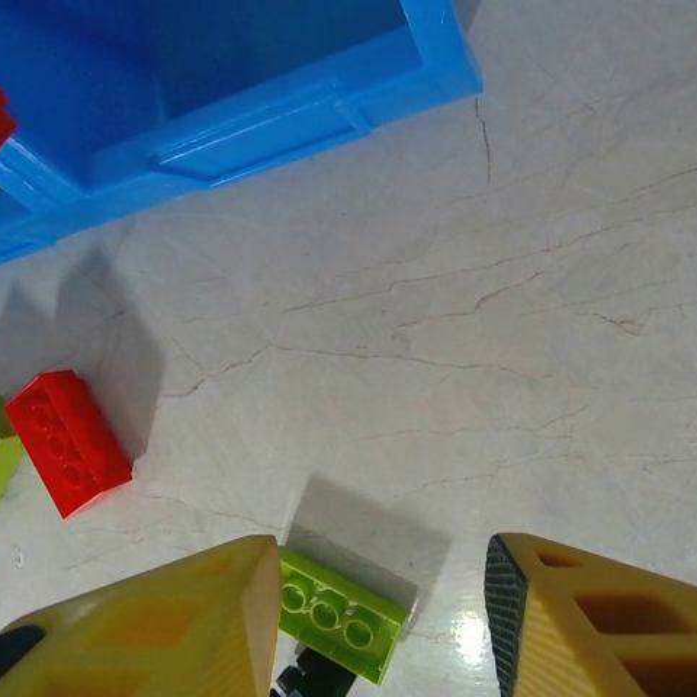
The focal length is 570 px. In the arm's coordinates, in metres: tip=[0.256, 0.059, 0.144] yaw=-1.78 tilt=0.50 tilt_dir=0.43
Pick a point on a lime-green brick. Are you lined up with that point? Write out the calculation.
Lime-green brick: at (340, 614)
Where the gripper would land: (491, 421)
Error right in the image ≈ -0.061 m
Error up in the image ≈ -0.083 m
Image right, in the arm's axes = (cos(yaw), sin(yaw)) = (cos(-1.78), sin(-1.78)) = (-0.208, -0.978)
Image up, in the arm's axes = (-sin(yaw), cos(yaw)) = (0.978, -0.208)
Move = error right · image right + error up · image up = -0.061 · (-0.208, -0.978) + (-0.083) · (0.978, -0.208) = (-0.068, 0.077) m
New position = tip + move = (0.256, 0.059) + (-0.068, 0.077) = (0.188, 0.136) m
Length of the move = √((-0.068)² + 0.077²) = 0.103 m
Lined up (within 0.02 m)? 0.103 ≥ 0.02, so no
